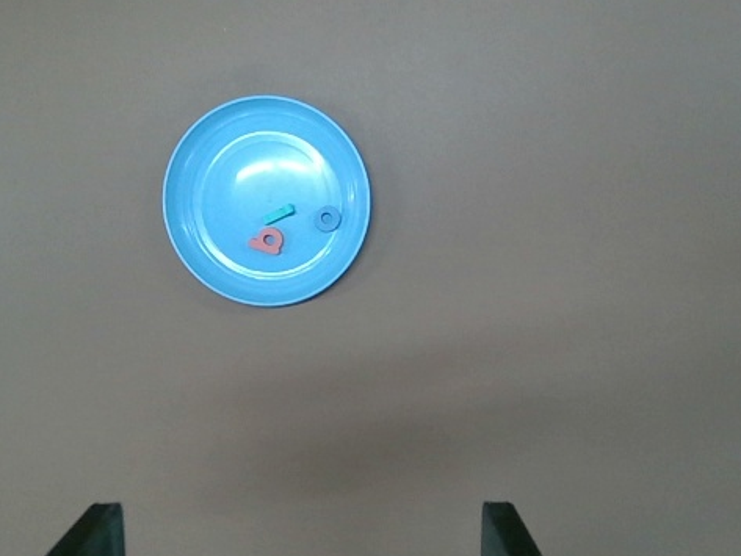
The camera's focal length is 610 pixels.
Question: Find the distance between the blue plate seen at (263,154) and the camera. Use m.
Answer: 0.589 m.

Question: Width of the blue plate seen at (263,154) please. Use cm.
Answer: 20.0 cm.

